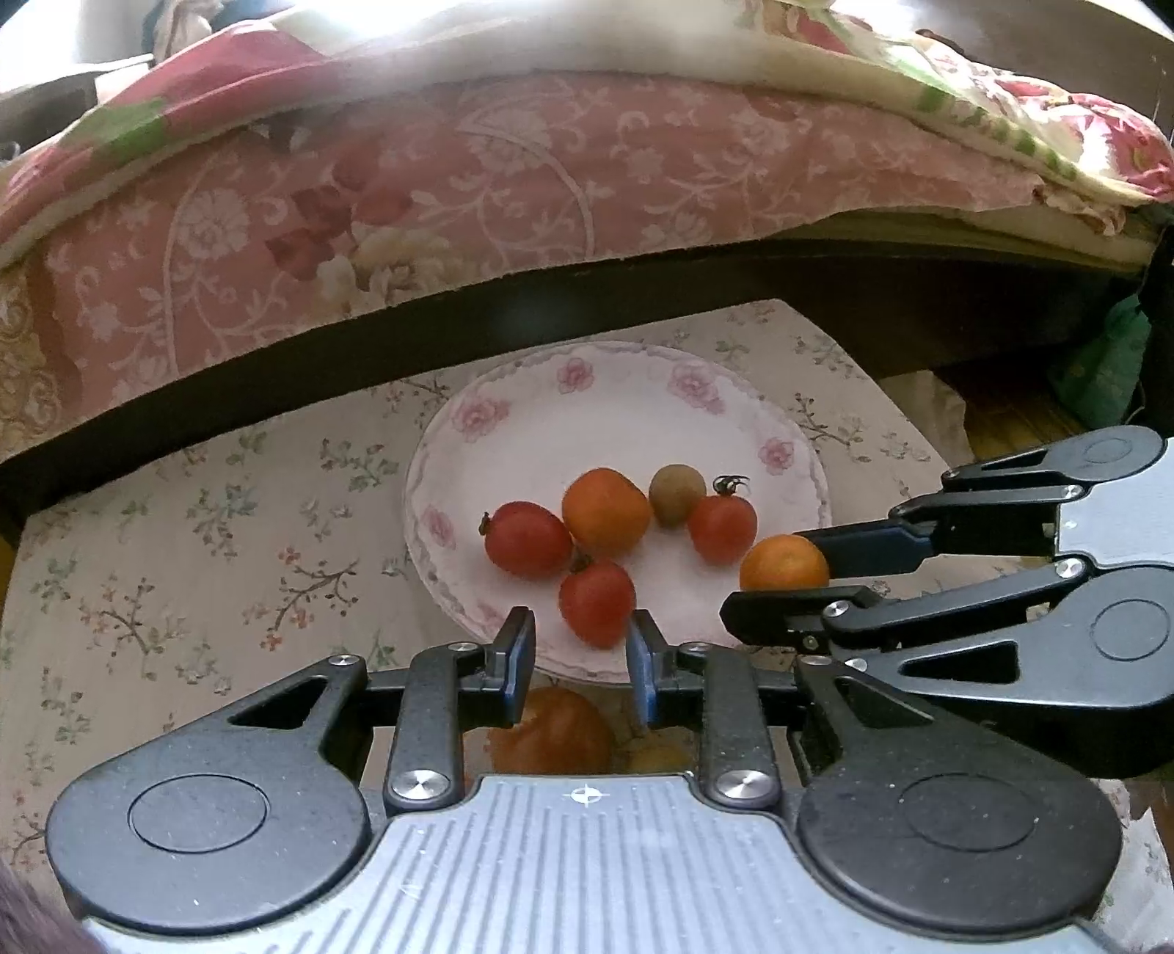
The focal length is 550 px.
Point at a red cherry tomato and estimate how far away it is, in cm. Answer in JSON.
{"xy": [527, 541], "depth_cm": 21.4}
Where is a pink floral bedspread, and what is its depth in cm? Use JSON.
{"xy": [291, 223], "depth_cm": 22.9}
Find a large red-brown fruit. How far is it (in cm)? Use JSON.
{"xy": [560, 737], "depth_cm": 15.9}
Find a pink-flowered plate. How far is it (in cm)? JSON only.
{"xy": [552, 415], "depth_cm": 28.2}
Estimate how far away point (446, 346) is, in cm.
30.9
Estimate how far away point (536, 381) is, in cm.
28.1
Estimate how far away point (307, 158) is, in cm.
21.6
